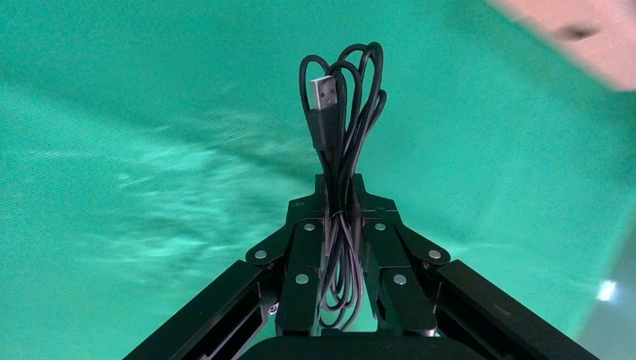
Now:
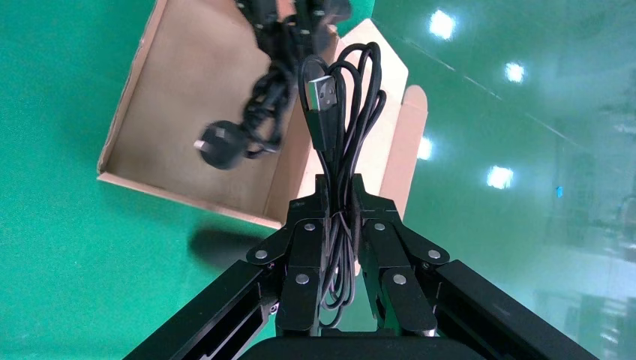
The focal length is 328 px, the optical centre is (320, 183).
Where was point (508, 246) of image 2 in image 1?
out of view
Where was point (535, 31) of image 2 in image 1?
out of view
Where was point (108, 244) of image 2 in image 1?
[448, 61]
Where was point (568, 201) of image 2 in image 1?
out of view
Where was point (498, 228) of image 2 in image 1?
out of view
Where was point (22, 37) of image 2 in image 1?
out of view
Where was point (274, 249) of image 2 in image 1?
on the gripper
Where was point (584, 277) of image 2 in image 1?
out of view
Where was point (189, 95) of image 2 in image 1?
out of view
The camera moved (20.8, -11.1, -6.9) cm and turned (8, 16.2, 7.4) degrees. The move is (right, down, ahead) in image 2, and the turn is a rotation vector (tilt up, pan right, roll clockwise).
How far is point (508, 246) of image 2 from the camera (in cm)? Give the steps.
In image 1: out of view, so can't triangulate
Estimated depth ≈ 66.3 cm
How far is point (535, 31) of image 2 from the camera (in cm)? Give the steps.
In image 1: out of view, so can't triangulate
Estimated depth ≈ 70.6 cm
